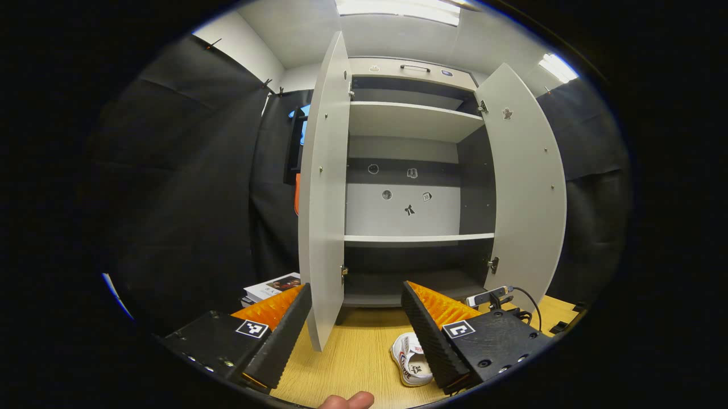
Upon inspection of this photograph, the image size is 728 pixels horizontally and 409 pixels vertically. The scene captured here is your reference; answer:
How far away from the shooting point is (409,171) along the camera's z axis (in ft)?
2.296

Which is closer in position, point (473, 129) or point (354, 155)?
point (473, 129)

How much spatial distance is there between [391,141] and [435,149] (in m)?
0.195

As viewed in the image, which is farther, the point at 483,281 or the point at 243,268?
the point at 243,268

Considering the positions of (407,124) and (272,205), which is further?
(272,205)

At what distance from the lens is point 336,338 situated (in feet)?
1.177

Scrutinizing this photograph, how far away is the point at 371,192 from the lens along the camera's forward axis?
708 mm

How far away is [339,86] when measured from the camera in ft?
1.028

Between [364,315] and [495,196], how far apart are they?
586 mm

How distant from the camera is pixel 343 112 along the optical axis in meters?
0.380

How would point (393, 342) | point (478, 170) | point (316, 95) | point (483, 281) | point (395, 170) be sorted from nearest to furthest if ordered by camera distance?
1. point (316, 95)
2. point (393, 342)
3. point (483, 281)
4. point (478, 170)
5. point (395, 170)

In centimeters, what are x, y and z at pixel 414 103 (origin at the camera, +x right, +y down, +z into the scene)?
(21.8, -50.0, 64.5)

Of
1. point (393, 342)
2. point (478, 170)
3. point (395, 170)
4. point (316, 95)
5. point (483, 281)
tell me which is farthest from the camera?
point (395, 170)

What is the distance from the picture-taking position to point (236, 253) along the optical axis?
2.373 feet

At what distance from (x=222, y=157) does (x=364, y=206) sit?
0.722 meters

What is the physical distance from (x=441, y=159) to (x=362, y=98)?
44.3 cm

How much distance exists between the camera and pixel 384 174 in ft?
2.313

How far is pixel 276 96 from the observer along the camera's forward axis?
93.3cm

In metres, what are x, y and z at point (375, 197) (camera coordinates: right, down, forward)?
(0.047, -0.039, 0.708)

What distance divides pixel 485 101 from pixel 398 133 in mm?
379

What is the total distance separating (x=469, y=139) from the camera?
1.907 feet

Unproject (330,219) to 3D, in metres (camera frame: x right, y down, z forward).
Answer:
(-0.056, 0.026, 0.304)

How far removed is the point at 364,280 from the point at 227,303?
2.424 ft
